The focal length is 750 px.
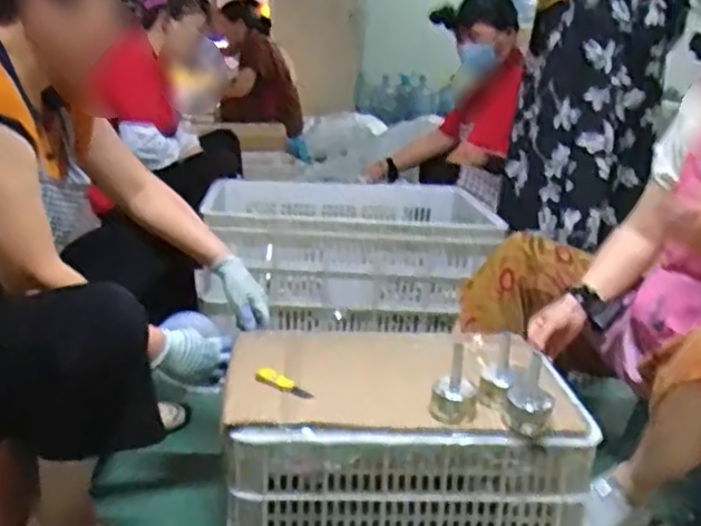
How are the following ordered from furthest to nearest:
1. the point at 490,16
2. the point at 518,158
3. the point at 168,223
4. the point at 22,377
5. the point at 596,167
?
the point at 490,16 > the point at 518,158 > the point at 596,167 > the point at 168,223 > the point at 22,377

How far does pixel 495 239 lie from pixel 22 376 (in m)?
1.02

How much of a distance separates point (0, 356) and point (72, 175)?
316 millimetres

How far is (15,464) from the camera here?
1.12m

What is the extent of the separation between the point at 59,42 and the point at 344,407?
0.70m

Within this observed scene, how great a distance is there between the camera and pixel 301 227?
1664mm

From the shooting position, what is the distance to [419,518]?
3.480 feet

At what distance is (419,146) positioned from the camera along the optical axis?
8.351 ft

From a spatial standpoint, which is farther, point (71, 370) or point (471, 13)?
point (471, 13)

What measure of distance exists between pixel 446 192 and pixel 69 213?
1.17 m

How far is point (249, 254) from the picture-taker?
165.9 centimetres

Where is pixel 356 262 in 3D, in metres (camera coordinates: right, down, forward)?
(0.012, -0.001, 1.695)

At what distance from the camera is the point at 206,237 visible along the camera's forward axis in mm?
1387

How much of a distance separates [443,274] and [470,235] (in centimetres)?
10.7

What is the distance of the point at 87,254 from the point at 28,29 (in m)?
0.45

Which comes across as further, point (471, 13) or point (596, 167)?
point (471, 13)

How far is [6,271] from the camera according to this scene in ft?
3.43

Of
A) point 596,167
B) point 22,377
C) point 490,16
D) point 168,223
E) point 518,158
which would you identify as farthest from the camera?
point 490,16

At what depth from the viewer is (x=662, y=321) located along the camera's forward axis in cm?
131.1

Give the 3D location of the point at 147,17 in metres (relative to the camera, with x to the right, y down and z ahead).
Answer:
(-0.613, -0.743, 2.228)

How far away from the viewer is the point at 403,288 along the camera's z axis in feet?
5.58

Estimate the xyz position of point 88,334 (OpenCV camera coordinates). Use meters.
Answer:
(-0.378, 0.104, 1.060)

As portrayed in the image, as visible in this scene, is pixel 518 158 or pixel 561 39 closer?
pixel 561 39
